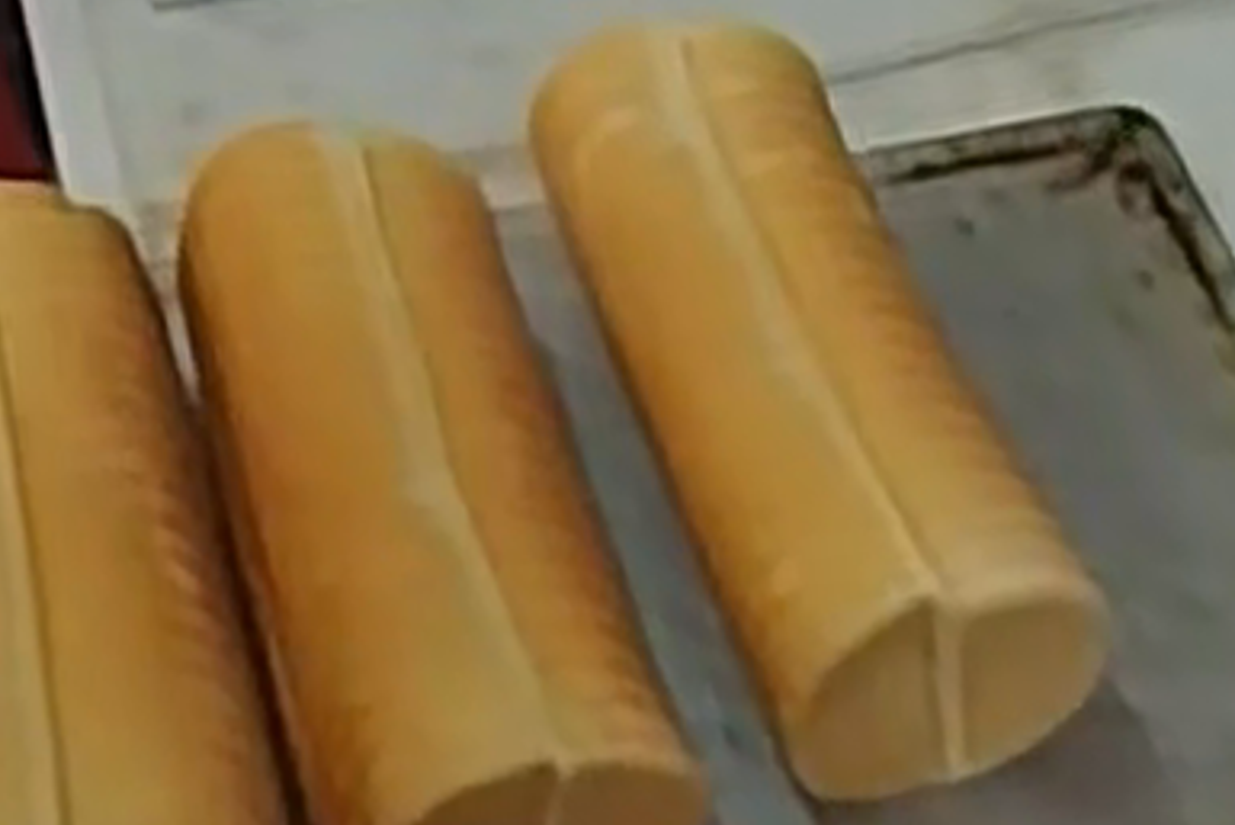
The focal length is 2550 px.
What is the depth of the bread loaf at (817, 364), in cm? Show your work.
Edges: (650, 26), (979, 777)
Physical size ≈ 24.3 cm
Size in pixels = sqrt((979 - 650)^2 + (777 - 26)^2) = 820 px
Distance = focal length * physical size / size in pixels = 2550 * 24.3 / 820 = 75.6 cm
